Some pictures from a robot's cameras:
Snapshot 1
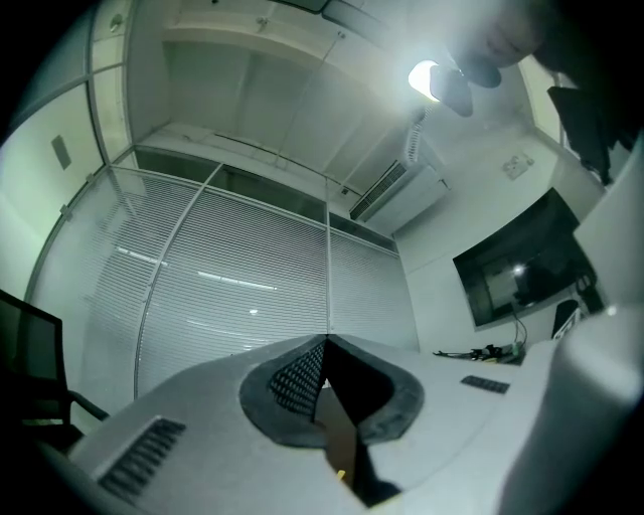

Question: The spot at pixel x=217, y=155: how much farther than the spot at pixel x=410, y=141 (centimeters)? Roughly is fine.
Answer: Around 23 cm, I think.

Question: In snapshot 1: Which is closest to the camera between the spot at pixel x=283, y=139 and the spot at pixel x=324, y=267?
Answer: It looks like the spot at pixel x=324, y=267 is nearer.

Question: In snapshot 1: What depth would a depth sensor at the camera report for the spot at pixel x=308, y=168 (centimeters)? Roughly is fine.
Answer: Approximately 202 cm.

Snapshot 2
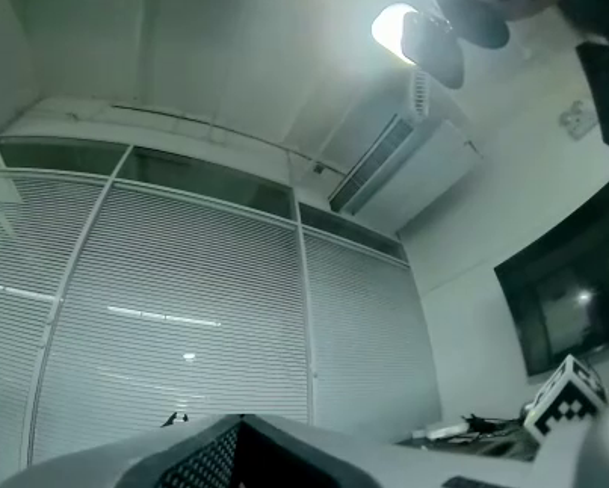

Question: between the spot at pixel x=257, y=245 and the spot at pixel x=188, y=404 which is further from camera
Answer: The spot at pixel x=257, y=245.

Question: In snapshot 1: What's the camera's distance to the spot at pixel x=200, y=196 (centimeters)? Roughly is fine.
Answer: The camera is 103 cm from the spot at pixel x=200, y=196.

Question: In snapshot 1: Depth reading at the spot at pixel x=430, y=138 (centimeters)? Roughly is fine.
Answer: 144 cm or so.

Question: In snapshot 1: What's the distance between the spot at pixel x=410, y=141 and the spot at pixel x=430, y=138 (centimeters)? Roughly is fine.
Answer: Around 87 cm, point to point.

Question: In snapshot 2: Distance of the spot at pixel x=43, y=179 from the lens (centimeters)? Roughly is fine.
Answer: 84 cm from the camera.

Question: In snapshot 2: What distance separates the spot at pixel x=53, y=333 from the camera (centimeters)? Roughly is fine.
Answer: That's 51 cm.

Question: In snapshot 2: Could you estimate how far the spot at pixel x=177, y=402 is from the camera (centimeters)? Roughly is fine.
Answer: Roughly 66 cm from the viewpoint.

